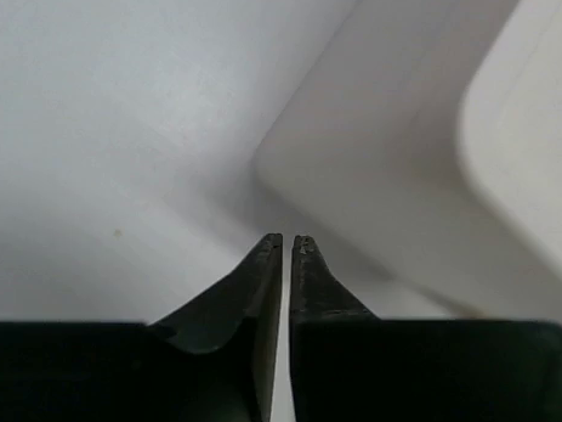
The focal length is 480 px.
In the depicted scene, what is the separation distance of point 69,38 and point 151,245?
0.169 m

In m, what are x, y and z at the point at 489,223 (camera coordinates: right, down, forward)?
(0.074, 0.004, 0.164)

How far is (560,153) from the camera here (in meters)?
0.191

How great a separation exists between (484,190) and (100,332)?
13.4 cm

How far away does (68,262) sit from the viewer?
371 mm

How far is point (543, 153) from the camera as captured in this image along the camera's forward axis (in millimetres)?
188

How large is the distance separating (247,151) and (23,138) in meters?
0.168

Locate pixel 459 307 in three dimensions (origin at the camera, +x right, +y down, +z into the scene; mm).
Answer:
(175, 94, 462)

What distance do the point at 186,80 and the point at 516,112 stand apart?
272 millimetres

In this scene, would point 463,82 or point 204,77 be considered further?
point 204,77

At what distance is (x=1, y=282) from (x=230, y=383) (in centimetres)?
37.2

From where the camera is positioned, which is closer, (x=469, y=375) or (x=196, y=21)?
(x=469, y=375)

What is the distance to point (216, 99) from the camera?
1.290ft

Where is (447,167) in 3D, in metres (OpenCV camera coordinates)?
(0.054, -0.014, 0.151)

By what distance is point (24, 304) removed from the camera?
365 mm

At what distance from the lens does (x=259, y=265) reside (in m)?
0.115

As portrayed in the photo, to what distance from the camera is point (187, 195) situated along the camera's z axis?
39.2 centimetres

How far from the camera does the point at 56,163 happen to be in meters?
0.365

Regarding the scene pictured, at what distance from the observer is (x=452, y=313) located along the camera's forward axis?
46.3 cm

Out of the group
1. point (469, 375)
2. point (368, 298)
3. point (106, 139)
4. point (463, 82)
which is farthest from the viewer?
point (368, 298)

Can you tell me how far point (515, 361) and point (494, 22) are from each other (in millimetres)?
155

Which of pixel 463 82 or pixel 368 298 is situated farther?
pixel 368 298

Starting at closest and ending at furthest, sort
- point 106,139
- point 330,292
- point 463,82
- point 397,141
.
1. point 330,292
2. point 463,82
3. point 397,141
4. point 106,139
